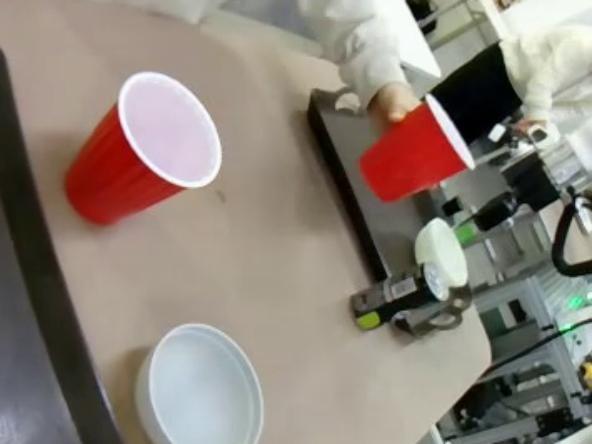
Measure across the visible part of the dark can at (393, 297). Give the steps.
True size ≈ 11.9 cm
Edges: (354, 313), (444, 278)
Apparent size = sqrt((444 - 354)^2 + (313 - 278)^2) = 97 px
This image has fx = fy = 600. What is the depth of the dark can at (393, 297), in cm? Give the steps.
Depth = focal length * true size / apparent size = 600 * 11.9 / 97 = 73.6 cm
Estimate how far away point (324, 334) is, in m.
0.674
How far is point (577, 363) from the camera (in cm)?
224.6
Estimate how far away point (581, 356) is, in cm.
229.3
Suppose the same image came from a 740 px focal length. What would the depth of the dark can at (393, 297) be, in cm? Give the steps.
Depth = focal length * true size / apparent size = 740 * 11.9 / 97 = 90.8 cm
